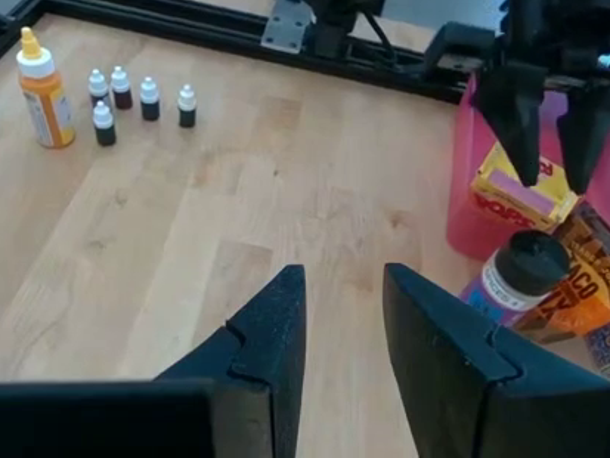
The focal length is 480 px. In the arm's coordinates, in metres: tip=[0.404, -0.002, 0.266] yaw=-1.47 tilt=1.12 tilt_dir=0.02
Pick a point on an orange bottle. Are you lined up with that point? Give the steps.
Orange bottle: pixel (43, 89)
Where the gripper would land, going straight down: below the image
Gap right in the image ~ -0.205 m
Gap up in the image ~ 0.290 m
Image right, in the arm's axes = (cos(yaw), sin(yaw)) = (cos(-1.47), sin(-1.47)) = (0.101, -0.995)
Image up, in the arm's axes = (-sin(yaw), cos(yaw)) = (0.995, 0.101)
Move = gap right * image right + gap up * image up = -0.205 * (0.101, -0.995) + 0.290 * (0.995, 0.101) = (0.268, 0.233) m
New position = tip + move = (0.404, -0.002) + (0.268, 0.233) = (0.672, 0.231) m
Length of the move = sqrt(0.268**2 + 0.233**2) = 0.355 m
Lined up (within 0.02 m)? 0.355 >= 0.02, so no
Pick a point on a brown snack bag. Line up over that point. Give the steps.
Brown snack bag: pixel (584, 274)
Where the gripper would land, going straight down: below the image
Gap right in the image ~ 0.241 m
Gap up in the image ~ 0.147 m
Image right, in the arm's axes = (cos(yaw), sin(yaw)) = (cos(-1.47), sin(-1.47)) = (0.101, -0.995)
Image up, in the arm's axes = (-sin(yaw), cos(yaw)) = (0.995, 0.101)
Move = gap right * image right + gap up * image up = 0.241 * (0.101, -0.995) + 0.147 * (0.995, 0.101) = (0.171, -0.225) m
New position = tip + move = (0.404, -0.002) + (0.171, -0.225) = (0.575, -0.227) m
Length of the move = sqrt(0.171**2 + (-0.225)**2) = 0.283 m
Lined up already (within 0.02 m)? 0.283 >= 0.02, so no
